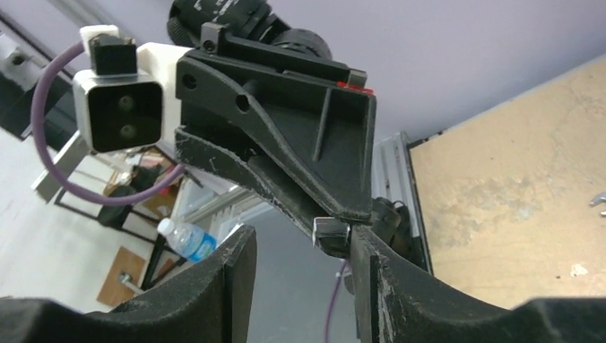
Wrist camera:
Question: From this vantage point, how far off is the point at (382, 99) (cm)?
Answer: 76.9 centimeters

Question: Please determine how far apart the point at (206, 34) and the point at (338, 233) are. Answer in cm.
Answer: 12.4 centimeters

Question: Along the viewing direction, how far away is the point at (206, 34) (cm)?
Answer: 20.2 centimeters

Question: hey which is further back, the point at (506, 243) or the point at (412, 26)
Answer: the point at (412, 26)

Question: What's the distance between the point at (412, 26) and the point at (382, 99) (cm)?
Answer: 15.2 centimeters

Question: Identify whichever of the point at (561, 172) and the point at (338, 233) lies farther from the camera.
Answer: the point at (561, 172)

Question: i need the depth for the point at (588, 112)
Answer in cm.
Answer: 58.1 centimeters

